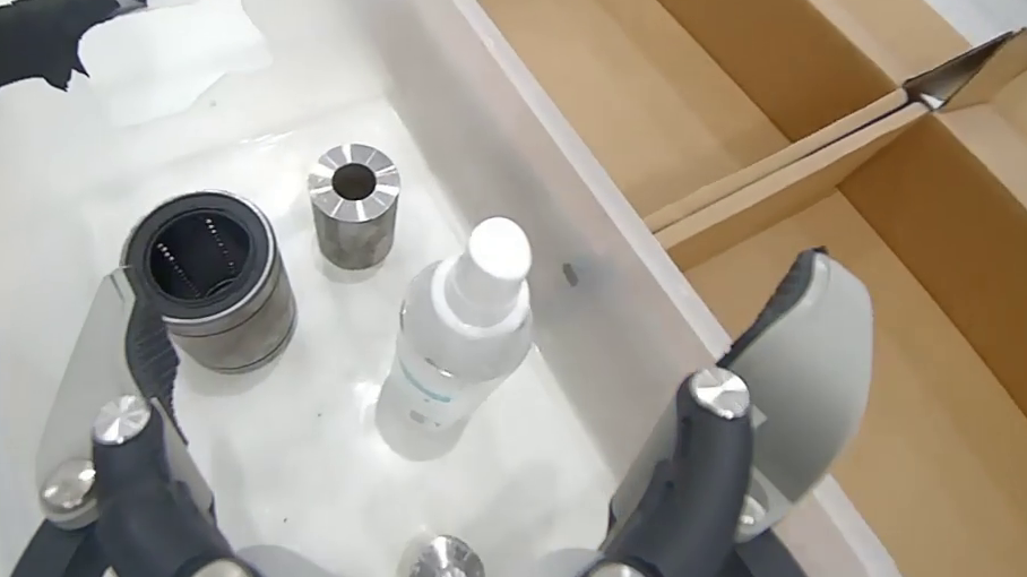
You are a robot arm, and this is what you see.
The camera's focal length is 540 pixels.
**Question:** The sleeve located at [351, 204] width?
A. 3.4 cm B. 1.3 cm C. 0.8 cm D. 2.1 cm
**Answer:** A

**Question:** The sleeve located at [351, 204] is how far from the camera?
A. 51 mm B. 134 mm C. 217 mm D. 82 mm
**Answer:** C

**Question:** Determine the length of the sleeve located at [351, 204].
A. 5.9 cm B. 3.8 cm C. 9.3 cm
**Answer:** A

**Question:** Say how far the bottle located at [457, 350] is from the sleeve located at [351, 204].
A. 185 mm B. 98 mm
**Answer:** B

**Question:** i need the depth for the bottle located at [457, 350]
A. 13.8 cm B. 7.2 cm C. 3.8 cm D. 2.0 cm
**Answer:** A

